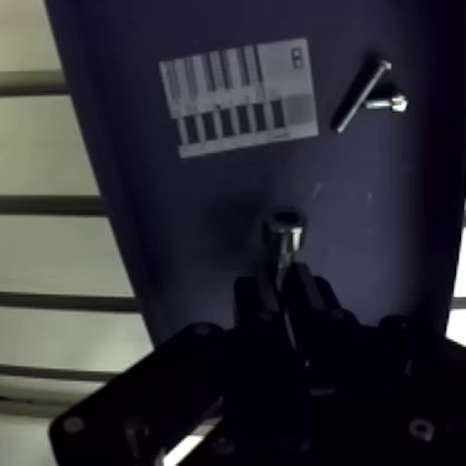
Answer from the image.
### Suppose the left side of the image were blacked out. Would the part of the dark tray at (131, 186) be hidden?
Yes

### If the dark tray at (131, 186) were pushed to the right in the image, would it end up nearer the photo's centre?
Yes

